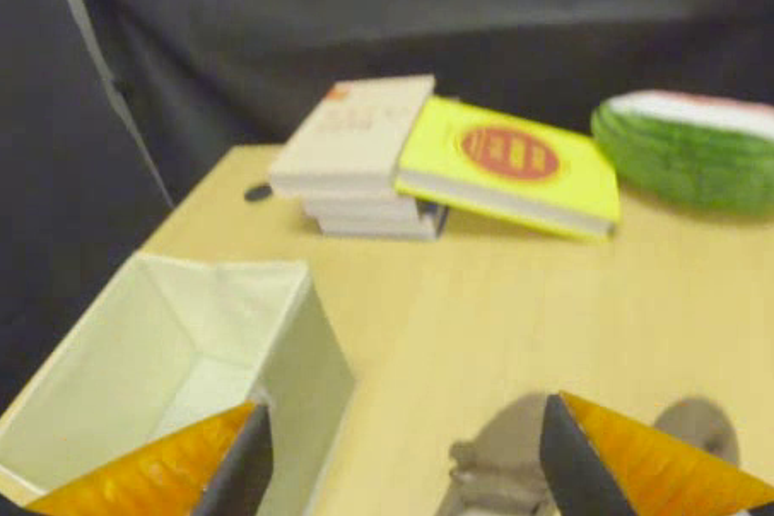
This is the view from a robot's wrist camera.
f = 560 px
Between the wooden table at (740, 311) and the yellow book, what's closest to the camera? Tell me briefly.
The wooden table is nearer the lens.
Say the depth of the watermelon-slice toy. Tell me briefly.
55.5 centimetres or so.
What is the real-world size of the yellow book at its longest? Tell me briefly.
I make the yellow book about 25.9 centimetres.
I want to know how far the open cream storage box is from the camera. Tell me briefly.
Looks like 51.1 centimetres.
